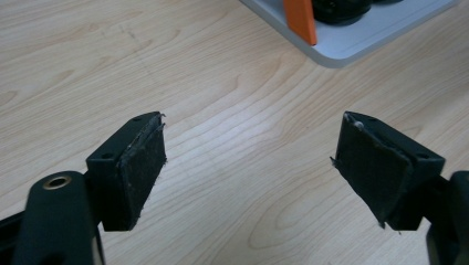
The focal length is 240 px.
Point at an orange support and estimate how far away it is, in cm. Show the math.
Position in the image: (300, 19)
Endpoints: (287, 24), (315, 20)
Apparent span = sqrt((315 - 287)^2 + (24 - 20)^2) = 28 px
Actual span ≈ 2.9 cm
Distance from the camera = focal length * actual span / apparent span = 240 * 2.9 / 28 = 24.9 cm
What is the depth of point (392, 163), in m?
0.075
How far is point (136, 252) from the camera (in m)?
0.150
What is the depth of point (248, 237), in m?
0.156
